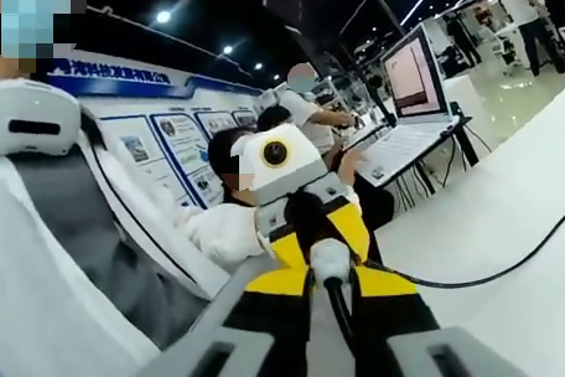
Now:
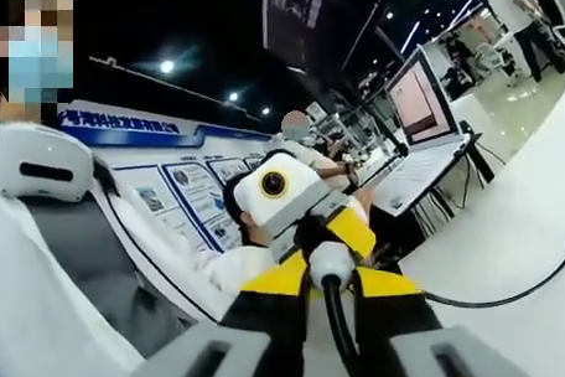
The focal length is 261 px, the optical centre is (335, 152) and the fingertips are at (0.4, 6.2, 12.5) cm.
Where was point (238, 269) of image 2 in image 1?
[218, 229]
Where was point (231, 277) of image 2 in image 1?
[210, 235]
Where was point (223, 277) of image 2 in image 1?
[203, 235]
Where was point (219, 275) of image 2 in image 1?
[200, 234]
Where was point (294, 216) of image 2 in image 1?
[287, 189]
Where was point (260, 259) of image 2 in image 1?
[242, 219]
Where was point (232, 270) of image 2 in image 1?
[212, 229]
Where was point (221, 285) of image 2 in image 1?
[200, 244]
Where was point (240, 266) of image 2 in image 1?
[221, 225]
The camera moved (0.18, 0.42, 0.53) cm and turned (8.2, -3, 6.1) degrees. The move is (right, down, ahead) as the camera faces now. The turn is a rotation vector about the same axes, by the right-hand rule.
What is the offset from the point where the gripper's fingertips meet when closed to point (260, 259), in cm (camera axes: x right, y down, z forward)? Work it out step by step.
In image 1: (242, 219)
Lens distortion: too large to triangulate
Estimated depth ≈ 31.7 cm
Right of the camera ≈ -9.9 cm
Down from the camera ≈ 14.3 cm
From the fingertips = (right, down, depth) - fingertips = (-9.9, 14.3, 31.7) - (0.4, 6.2, 12.5) = (-10.3, 8.1, 19.2) cm
Would the fingertips close on that exact spot? no
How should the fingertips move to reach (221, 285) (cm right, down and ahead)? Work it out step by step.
In image 1: (200, 244)
Lens distortion: too large to triangulate
Estimated depth ≈ 28.0 cm
Right of the camera ≈ -14.7 cm
Down from the camera ≈ 17.1 cm
From the fingertips = (right, down, depth) - fingertips = (-14.7, 17.1, 28.0) - (0.4, 6.2, 12.5) = (-15.1, 10.9, 15.5) cm
Would the fingertips close on that exact spot? no
